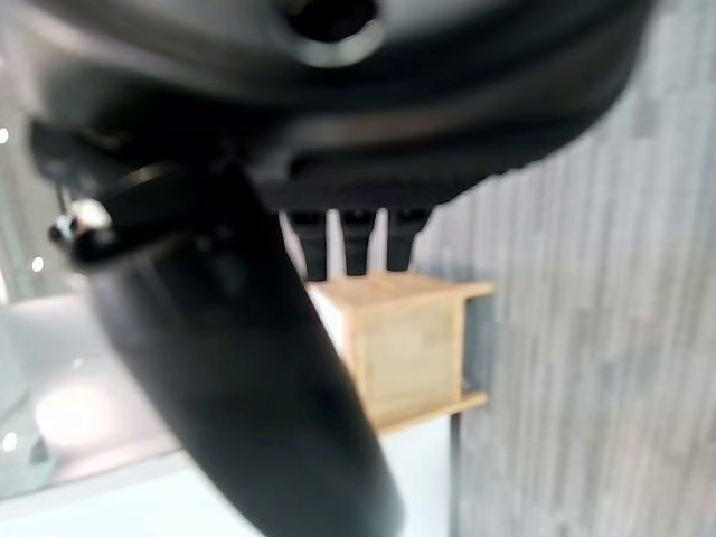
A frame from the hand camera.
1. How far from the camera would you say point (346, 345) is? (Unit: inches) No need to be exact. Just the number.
33
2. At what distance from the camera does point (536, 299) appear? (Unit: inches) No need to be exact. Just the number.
35
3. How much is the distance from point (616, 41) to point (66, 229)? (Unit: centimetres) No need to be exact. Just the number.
11
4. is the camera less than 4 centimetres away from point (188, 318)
No
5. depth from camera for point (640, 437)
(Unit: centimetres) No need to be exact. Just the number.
69
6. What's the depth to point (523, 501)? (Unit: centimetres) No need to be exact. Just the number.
105
